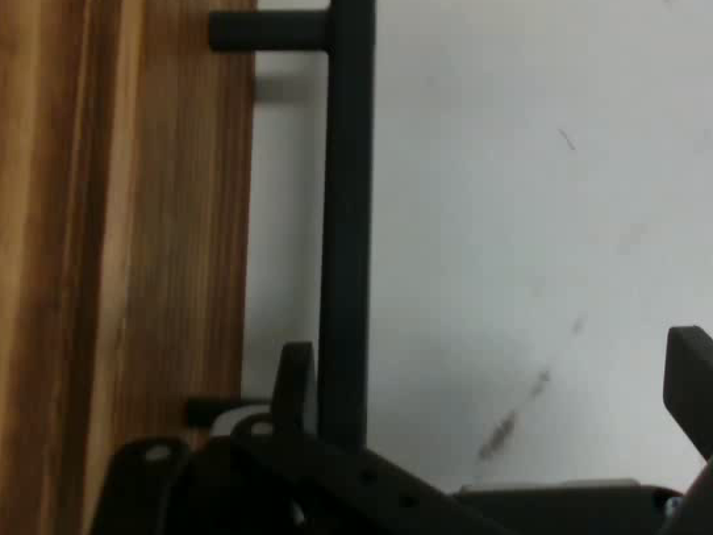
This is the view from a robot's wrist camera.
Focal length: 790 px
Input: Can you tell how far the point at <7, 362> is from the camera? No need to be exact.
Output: roughly 17 cm
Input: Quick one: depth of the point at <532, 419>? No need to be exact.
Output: roughly 28 cm
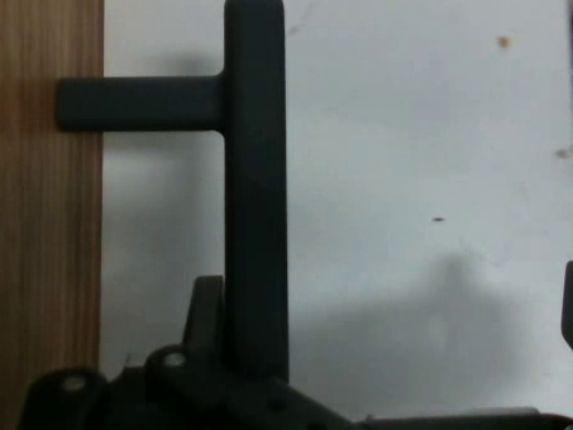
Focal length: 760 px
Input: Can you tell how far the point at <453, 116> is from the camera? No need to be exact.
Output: roughly 24 cm
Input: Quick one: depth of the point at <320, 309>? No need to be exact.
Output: roughly 24 cm
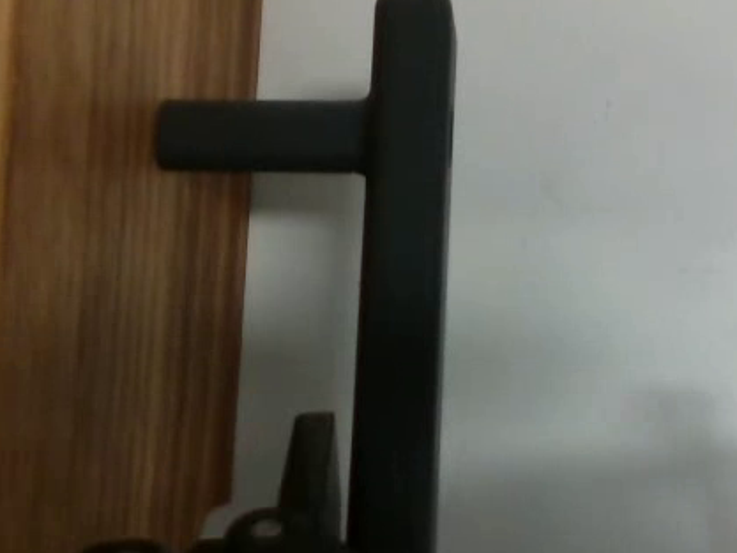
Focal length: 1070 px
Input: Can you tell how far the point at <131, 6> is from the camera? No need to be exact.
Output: roughly 18 cm
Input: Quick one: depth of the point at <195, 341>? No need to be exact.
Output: roughly 22 cm
